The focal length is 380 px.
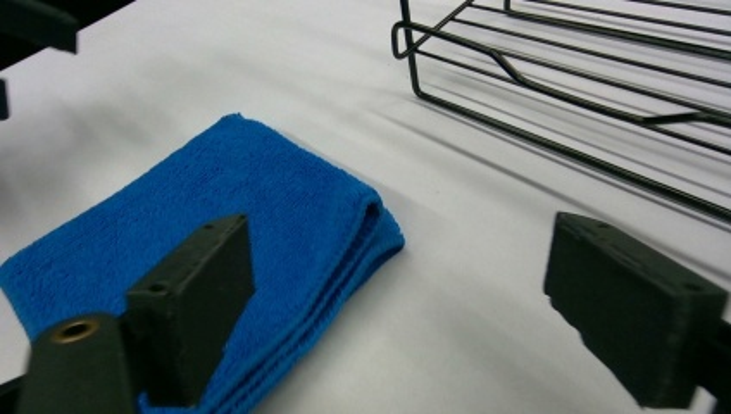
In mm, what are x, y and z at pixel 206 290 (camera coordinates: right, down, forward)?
(-31, 17, 74)

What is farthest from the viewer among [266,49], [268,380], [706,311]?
[266,49]

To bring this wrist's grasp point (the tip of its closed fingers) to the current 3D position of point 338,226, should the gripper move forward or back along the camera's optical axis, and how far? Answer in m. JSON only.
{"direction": "forward", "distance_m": 0.048}

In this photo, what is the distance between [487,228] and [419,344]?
0.200 ft

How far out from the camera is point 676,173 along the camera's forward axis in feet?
0.56

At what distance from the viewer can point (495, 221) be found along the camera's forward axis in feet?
0.57

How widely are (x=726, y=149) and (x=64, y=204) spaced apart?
36.9cm

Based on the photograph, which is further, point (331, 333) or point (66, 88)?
point (66, 88)

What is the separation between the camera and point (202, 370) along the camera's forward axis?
7.3 centimetres

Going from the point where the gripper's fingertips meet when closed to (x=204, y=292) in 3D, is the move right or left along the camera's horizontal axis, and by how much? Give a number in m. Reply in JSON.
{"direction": "left", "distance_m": 0.040}

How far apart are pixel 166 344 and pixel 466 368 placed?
0.11m

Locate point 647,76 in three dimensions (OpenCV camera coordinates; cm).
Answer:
(15.8, -7.3, 20.8)

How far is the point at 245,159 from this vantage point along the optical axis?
214 mm

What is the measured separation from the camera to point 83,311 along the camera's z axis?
171mm

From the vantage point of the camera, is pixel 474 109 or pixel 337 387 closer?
pixel 337 387

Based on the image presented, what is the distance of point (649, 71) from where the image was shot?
0.688 feet

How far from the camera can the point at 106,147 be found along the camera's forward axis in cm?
27.4

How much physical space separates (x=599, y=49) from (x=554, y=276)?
206mm

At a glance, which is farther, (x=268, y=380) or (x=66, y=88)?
(x=66, y=88)

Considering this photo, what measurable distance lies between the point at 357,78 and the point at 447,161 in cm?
10.2

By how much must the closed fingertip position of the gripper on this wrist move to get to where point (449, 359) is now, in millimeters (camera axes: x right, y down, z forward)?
(23, 51, 29)

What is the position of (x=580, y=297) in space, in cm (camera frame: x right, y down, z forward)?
(4.8, 2.0, 8.3)

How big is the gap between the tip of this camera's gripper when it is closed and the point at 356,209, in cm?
4.4

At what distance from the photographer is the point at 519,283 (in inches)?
6.04

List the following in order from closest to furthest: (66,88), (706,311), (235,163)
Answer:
(706,311) < (235,163) < (66,88)

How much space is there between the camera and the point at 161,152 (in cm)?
25.7

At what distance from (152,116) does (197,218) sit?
0.454 feet
